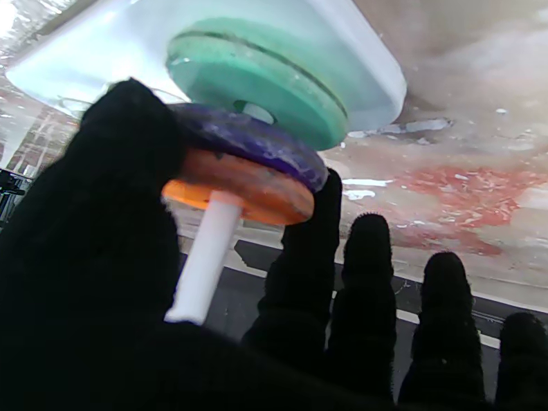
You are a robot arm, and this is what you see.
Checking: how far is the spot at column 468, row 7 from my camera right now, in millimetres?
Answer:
84 mm
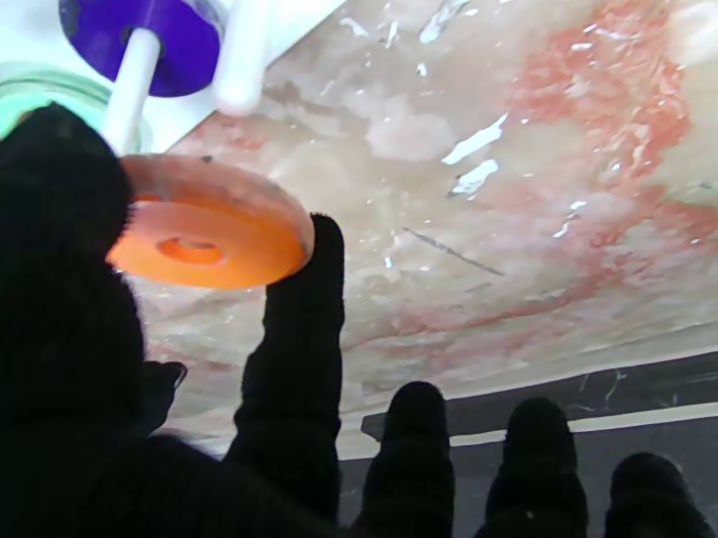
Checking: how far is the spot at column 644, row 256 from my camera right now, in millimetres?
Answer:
386 mm
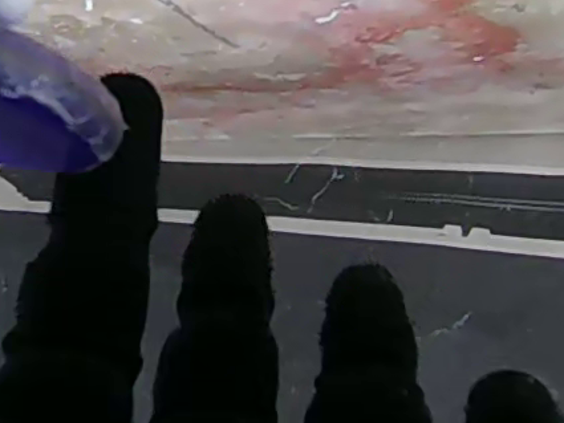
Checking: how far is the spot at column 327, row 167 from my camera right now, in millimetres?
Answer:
564 mm
